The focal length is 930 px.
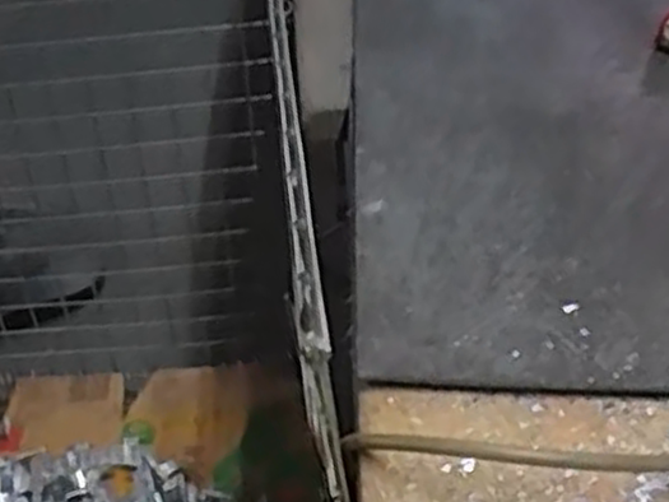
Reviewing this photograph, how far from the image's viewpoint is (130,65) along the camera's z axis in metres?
1.174

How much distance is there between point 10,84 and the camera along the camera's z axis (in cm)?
118.9

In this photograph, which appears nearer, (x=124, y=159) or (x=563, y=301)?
(x=563, y=301)

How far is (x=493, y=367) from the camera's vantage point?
56.1 cm

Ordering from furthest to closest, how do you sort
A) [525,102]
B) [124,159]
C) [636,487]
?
1. [124,159]
2. [525,102]
3. [636,487]

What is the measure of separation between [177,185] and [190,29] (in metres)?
0.226

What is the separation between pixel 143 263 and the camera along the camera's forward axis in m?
1.363

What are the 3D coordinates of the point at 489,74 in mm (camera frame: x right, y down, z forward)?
(148, -170, 905)

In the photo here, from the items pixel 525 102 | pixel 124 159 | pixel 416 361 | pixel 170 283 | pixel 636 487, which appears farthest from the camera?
pixel 170 283

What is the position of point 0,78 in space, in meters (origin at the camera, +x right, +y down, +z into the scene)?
(-0.434, -0.224, 1.184)

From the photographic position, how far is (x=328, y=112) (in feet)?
2.895

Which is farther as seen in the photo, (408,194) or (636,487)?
(408,194)

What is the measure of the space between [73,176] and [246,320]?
0.339 meters

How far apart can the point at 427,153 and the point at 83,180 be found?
0.653 m

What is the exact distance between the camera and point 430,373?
21.80 inches

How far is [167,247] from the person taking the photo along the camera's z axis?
1.348 m

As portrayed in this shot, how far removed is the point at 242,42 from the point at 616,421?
773 mm

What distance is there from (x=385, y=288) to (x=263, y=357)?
2.778 feet

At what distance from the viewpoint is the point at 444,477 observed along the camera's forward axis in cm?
49.8

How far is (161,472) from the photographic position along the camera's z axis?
1.243 meters

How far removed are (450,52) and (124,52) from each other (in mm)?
436

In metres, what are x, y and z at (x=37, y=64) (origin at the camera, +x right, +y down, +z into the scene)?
(-0.382, -0.240, 1.173)
